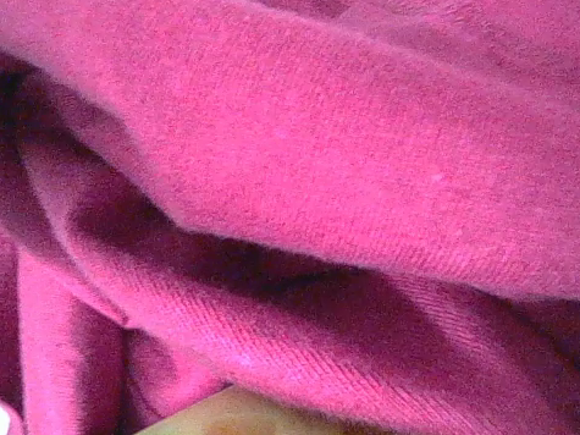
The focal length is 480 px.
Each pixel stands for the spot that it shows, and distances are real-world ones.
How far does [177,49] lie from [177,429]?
0.053 meters

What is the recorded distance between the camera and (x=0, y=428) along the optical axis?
0.211 m

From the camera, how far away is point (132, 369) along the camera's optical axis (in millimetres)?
131

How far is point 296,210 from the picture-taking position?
6.4 centimetres

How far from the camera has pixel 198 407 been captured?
0.074m

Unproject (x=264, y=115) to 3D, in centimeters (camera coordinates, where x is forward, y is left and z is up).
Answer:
(6.3, 0.3, 1.3)

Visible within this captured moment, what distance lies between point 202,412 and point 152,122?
43 millimetres

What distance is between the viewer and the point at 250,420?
0.072m

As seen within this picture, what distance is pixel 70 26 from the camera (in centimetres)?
6.9

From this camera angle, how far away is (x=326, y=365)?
63mm

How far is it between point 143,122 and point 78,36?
1.7 centimetres

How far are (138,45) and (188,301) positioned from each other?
1.44 inches

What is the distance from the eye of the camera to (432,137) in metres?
0.060

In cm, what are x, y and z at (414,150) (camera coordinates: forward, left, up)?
(6.0, -1.6, 0.8)

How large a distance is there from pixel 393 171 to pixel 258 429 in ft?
0.142

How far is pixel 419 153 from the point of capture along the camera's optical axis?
60 mm

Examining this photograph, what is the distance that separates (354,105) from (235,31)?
1.9 cm

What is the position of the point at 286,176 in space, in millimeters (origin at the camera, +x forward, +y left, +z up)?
(63, 0, 5)
